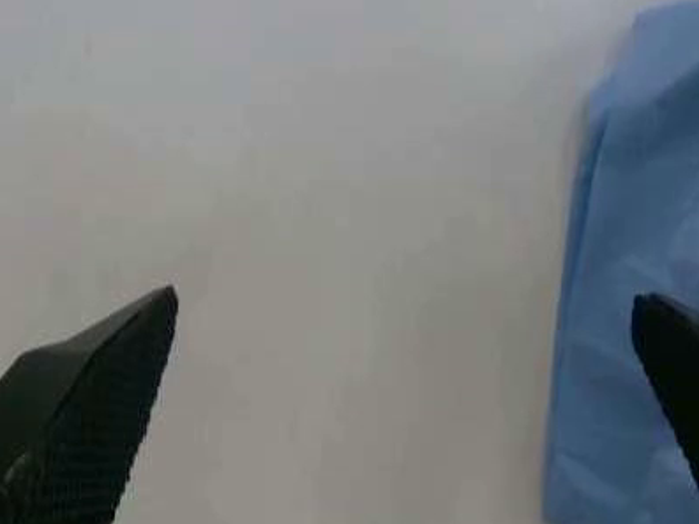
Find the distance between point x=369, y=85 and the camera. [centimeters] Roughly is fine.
Roughly 52 cm from the viewpoint.
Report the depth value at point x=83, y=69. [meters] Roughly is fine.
It's about 0.55 m away.
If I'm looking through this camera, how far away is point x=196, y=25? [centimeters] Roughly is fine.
Close to 53 cm.
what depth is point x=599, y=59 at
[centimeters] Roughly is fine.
49 cm, roughly.
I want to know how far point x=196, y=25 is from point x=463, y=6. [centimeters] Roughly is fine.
Roughly 24 cm in a straight line.
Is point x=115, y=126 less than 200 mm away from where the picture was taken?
nope
